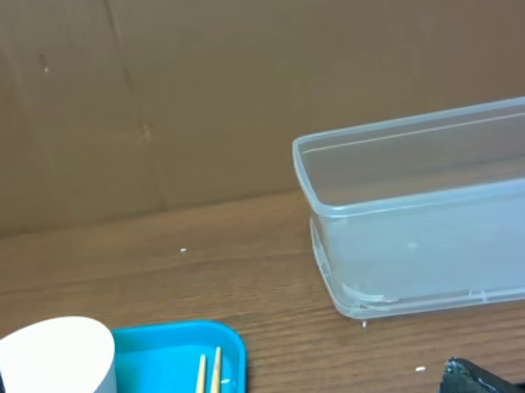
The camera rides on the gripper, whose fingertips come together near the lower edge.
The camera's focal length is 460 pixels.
What is the distance that the fingertips are from the chopstick at (202, 365)? Round it. about 0.27 m
